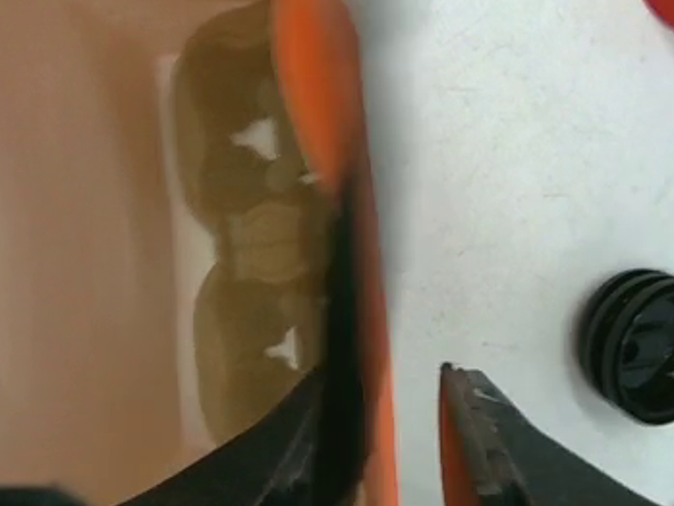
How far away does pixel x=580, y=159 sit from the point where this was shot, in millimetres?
470 mm
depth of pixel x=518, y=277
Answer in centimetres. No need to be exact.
46 cm
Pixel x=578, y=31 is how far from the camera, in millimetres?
466 mm
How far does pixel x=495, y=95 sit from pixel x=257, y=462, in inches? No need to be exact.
16 in
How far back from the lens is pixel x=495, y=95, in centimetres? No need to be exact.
45 cm
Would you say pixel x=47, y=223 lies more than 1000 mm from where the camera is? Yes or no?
no
